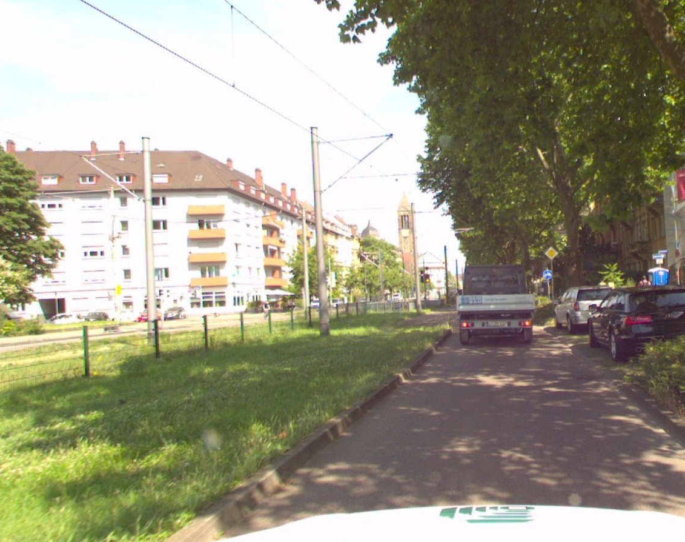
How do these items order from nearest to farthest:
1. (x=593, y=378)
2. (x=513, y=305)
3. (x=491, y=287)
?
(x=593, y=378), (x=513, y=305), (x=491, y=287)

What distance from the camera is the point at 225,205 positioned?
77.3 metres

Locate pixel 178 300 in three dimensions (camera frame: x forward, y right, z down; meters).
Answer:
(77.05, -18.41, 3.56)

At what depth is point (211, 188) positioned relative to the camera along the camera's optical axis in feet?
252

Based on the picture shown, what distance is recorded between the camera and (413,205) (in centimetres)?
4096

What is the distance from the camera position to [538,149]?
11.2 metres

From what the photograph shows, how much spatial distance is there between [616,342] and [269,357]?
27.9ft

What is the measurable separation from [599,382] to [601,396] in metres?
1.46

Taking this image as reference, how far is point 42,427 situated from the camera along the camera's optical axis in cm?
873

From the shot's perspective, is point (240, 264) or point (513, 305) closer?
point (513, 305)

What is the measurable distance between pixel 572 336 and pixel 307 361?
8.36 m

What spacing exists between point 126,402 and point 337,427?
4.71 meters

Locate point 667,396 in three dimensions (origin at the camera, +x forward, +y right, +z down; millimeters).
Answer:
(6287, 3867, 1476)

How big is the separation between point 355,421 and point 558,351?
811 cm

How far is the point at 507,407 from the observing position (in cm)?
733

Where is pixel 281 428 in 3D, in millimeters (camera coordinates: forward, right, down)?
(6612, -568, 1676)

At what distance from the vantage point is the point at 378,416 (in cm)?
740

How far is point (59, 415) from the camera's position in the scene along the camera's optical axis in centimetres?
927

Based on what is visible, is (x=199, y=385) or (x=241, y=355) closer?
(x=199, y=385)

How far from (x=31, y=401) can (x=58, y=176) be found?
75.8m

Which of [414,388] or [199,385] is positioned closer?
[414,388]

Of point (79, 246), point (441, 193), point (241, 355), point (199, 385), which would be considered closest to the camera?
point (199, 385)

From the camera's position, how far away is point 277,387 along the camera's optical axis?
10.1m
